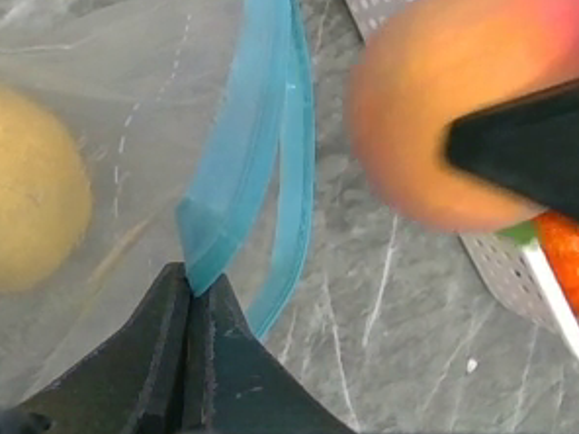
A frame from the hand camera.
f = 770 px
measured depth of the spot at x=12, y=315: 31.8 centimeters.
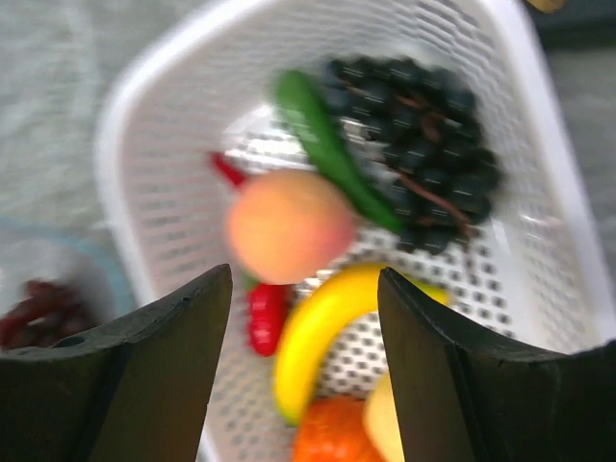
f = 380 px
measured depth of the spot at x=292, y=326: 26.8 centimeters.
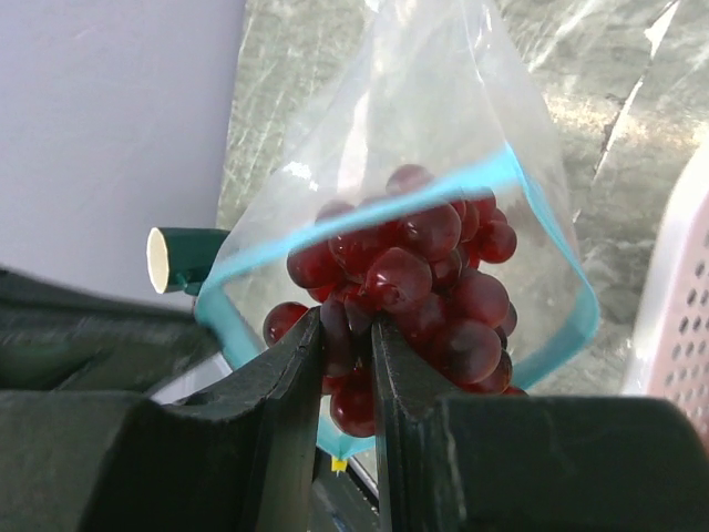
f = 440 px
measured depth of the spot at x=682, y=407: 18.8 centimeters.
